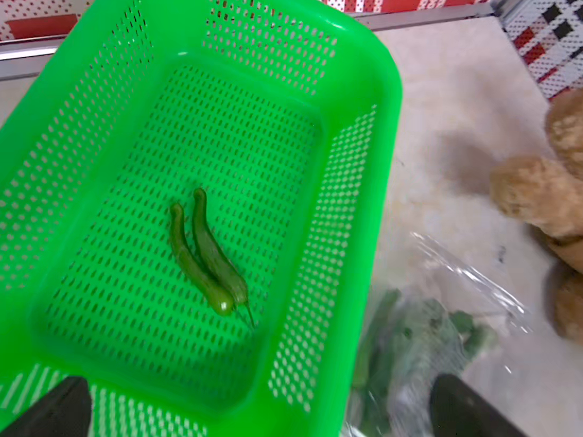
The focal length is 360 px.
How big is the sideways gap from the hand to the green basket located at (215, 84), and which way in centimeters? Tell me briefly.
4.3 centimeters to the left or so.
How far ahead of the fingertips is the green basket, measured along the gripper's pointing direction in centimeters? Tell me briefly.
Approx. 33.6 centimeters.
